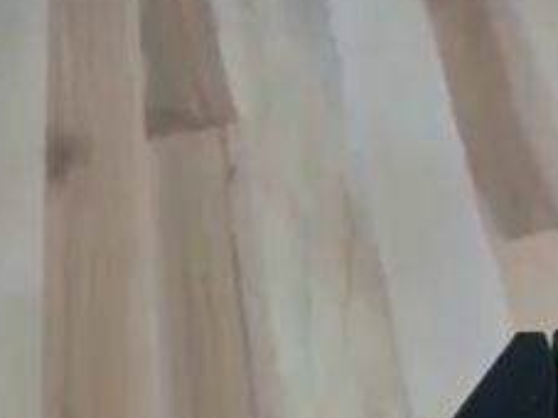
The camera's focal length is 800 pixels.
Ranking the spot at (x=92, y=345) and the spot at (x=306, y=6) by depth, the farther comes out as the spot at (x=306, y=6).
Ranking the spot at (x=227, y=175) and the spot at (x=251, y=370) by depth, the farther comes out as the spot at (x=227, y=175).
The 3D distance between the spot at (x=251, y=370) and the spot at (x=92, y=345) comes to 2.5 inches.
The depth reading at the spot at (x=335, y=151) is 13.6 inches.
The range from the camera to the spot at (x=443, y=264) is 12.1 inches.
